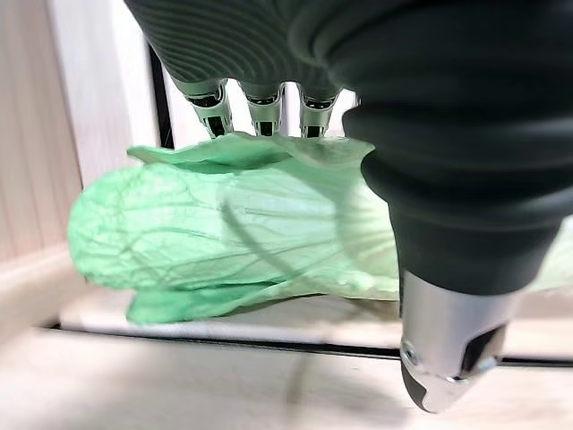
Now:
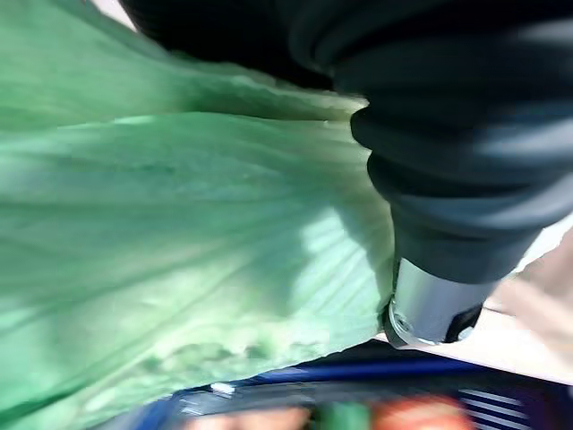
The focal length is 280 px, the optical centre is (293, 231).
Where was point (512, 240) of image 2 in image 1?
on the gripper
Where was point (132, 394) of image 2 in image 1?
moved
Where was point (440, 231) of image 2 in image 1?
on the gripper
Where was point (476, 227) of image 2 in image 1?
on the gripper
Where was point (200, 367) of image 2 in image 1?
moved
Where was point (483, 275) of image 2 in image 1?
on the gripper
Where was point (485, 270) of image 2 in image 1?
on the gripper
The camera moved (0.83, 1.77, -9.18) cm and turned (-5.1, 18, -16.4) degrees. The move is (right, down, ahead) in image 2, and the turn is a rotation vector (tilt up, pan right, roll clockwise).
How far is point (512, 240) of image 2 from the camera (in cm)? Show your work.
Same point in image 1: it moves with the camera, so can't triangulate
Depth by eye ≈ 6.5 cm
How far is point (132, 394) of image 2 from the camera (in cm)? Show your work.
Same point in image 1: it moved, so can't triangulate
Depth by eye ≈ 8.6 cm
